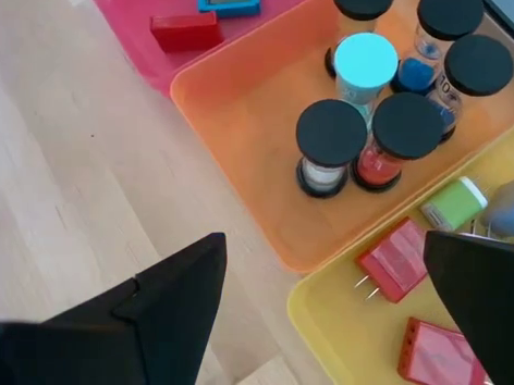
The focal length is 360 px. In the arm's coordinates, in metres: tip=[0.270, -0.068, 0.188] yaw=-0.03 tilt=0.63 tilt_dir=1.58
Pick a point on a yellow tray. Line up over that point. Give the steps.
Yellow tray: at (331, 320)
Where the gripper would land: (318, 269)
Offset right in the image ≈ 0.012 m
Offset up in the image ≈ -0.039 m
Image right, in the arm's axes = (cos(yaw), sin(yaw)) = (cos(-0.03), sin(-0.03)) = (1.000, -0.030)
Image up, in the arm's axes = (-sin(yaw), cos(yaw)) = (0.030, 1.000)
Move = offset right × image right + offset up × image up = 0.012 × (1.000, -0.030) + (-0.039) × (0.030, 1.000) = (0.011, -0.039) m
Target = tip + move = (0.270, -0.068) + (0.011, -0.039) = (0.281, -0.107) m
Length of the move = √(0.011² + (-0.039)²) = 0.041 m
Lined up to begin with (within 0.02 m)? 0.041 ≥ 0.02, so no
